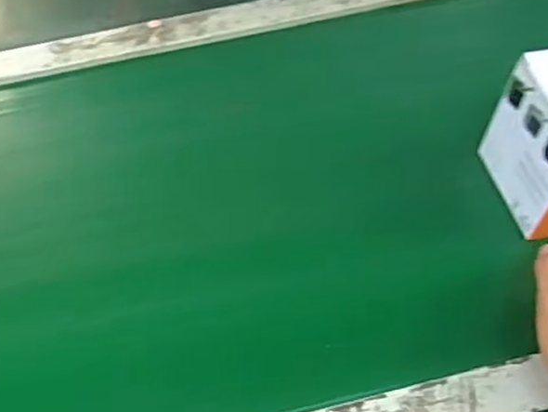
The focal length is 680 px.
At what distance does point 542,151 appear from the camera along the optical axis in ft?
1.77

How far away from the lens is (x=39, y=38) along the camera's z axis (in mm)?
712

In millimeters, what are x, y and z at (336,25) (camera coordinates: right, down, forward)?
(61, -187, 726)

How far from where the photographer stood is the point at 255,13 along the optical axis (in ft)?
2.37

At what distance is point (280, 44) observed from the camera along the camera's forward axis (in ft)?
2.31

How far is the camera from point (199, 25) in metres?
0.71

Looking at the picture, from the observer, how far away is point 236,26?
0.71m

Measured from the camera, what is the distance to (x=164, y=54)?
69.2 centimetres

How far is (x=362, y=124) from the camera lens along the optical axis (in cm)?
67.4

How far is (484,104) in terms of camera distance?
2.113ft

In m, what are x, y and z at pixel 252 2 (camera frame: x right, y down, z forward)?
(-0.027, -0.215, 0.731)
